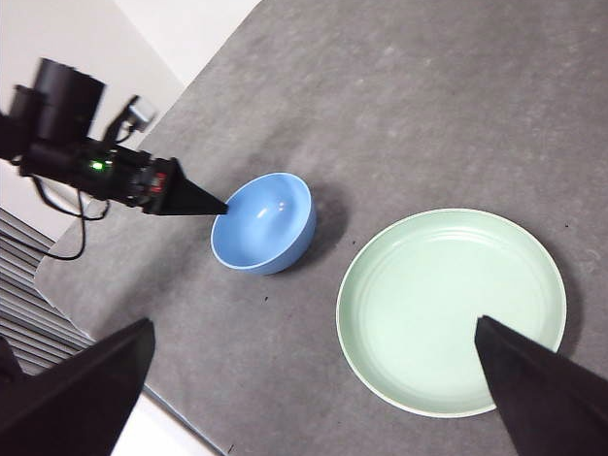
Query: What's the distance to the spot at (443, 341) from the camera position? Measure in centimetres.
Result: 38.8
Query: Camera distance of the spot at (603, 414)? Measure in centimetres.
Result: 7.3
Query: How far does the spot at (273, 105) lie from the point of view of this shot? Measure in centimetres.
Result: 72.4
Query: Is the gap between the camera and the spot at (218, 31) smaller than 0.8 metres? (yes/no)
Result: No.
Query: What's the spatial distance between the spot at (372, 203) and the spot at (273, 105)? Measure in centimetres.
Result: 30.1
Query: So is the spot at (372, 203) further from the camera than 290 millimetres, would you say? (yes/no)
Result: Yes.
